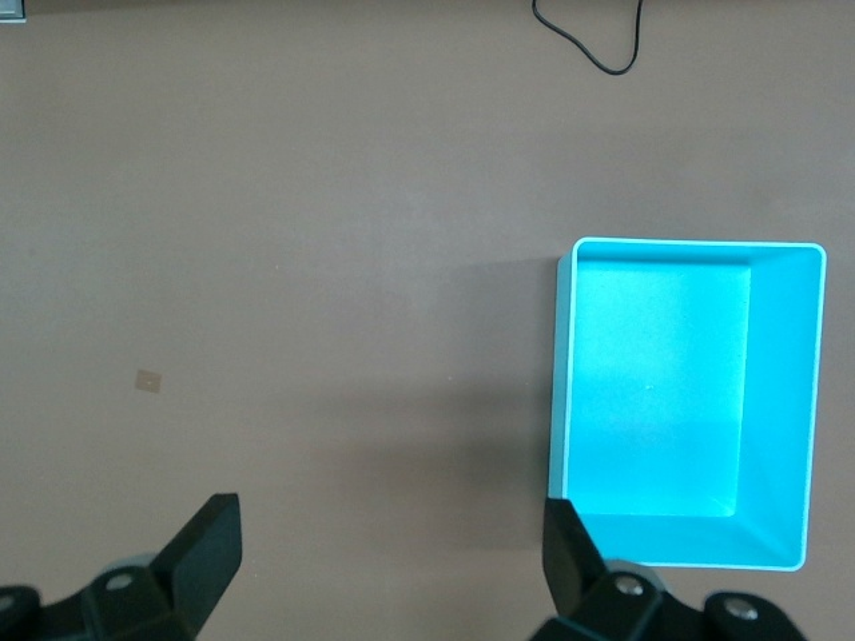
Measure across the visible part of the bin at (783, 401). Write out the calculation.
Physical span ≈ 32.2 cm
Edges: (678, 567), (692, 241)
Apparent span = √((692 − 678)² + (567 − 241)²) = 326 px
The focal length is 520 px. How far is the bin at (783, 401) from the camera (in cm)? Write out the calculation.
Depth = focal length × physical span / apparent span = 520 × 32.2 / 326 = 51.4 cm
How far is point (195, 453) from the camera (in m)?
0.608
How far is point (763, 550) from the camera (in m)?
0.525
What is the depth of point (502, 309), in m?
0.593
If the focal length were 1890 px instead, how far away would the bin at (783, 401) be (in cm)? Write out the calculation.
Depth = focal length × physical span / apparent span = 1890 × 32.2 / 326 = 186.7 cm
